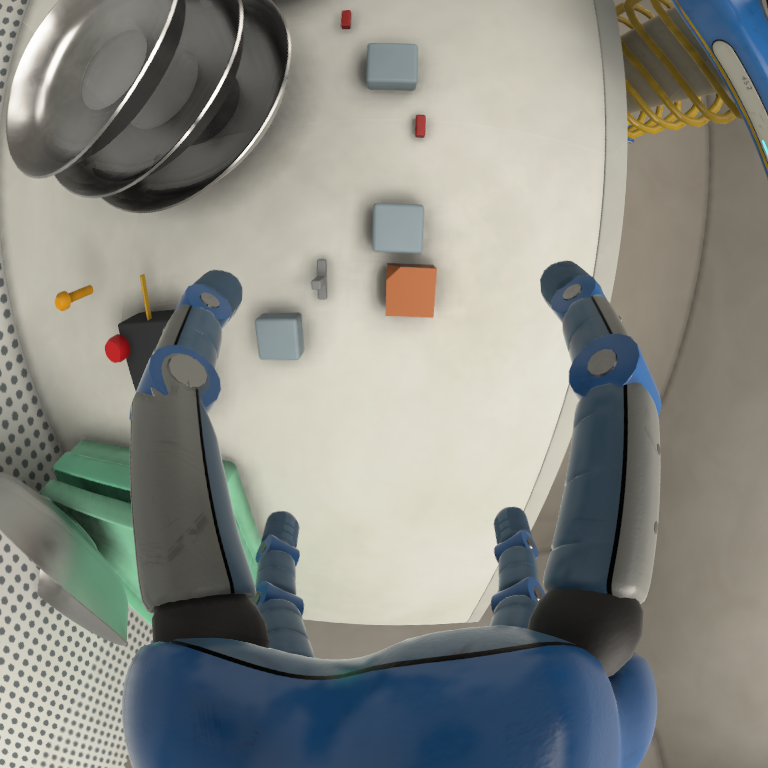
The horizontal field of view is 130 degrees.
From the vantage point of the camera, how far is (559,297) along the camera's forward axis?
3.48 inches

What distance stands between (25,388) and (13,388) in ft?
0.11

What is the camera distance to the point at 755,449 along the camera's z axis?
2.439 ft

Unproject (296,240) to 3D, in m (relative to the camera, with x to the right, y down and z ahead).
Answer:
(-0.094, -0.155, 0.334)

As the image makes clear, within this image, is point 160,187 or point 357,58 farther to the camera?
point 160,187

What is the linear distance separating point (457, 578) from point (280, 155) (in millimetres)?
791

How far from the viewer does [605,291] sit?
347 mm

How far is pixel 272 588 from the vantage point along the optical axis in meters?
0.11

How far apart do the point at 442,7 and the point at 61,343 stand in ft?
2.39

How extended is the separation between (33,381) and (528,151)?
36.09 inches

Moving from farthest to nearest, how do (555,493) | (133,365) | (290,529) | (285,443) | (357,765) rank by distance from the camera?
(555,493)
(285,443)
(133,365)
(290,529)
(357,765)

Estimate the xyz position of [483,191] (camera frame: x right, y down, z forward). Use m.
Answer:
(0.105, -0.203, 0.306)

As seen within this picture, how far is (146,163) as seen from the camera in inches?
7.89

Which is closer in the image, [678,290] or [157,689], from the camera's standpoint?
[157,689]

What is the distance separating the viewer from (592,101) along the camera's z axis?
0.782ft

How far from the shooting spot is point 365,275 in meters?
0.35

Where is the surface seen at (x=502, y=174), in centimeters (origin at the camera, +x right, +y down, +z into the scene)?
(12.6, -22.2, 29.5)

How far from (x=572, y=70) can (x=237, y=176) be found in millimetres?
405

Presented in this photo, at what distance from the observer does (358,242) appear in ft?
1.10

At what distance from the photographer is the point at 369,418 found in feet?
1.44

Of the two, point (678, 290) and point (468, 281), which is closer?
point (468, 281)

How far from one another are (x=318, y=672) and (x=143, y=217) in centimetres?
47.1

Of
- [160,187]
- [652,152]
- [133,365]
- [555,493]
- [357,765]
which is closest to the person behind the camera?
[357,765]
